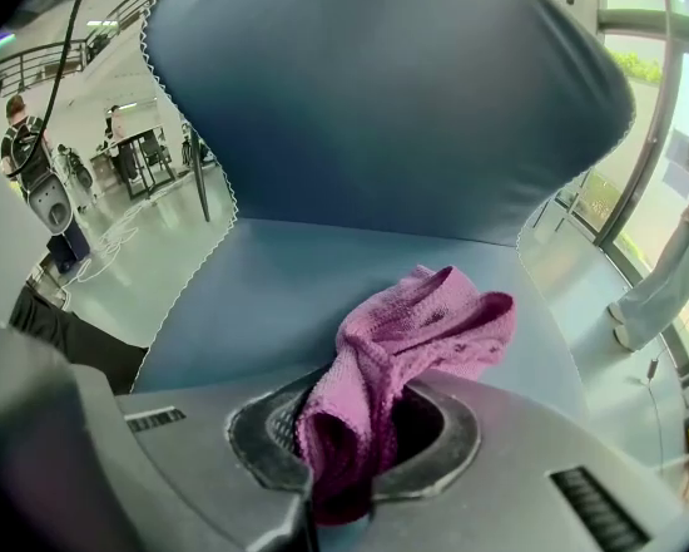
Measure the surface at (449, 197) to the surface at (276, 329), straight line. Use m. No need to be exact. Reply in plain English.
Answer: In the real scene, the surface at (449, 197) and the surface at (276, 329) are separated by 0.21 m, point to point.
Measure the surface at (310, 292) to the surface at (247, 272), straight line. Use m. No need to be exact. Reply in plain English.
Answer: In the real scene, the surface at (310, 292) and the surface at (247, 272) are separated by 0.07 m, point to point.
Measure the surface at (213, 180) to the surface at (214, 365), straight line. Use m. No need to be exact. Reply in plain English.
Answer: In the real scene, the surface at (213, 180) and the surface at (214, 365) are separated by 2.31 m, point to point.
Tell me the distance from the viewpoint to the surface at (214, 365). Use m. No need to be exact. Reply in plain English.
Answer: The surface at (214, 365) sits 0.12 m from the camera.
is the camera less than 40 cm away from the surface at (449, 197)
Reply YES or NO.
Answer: YES
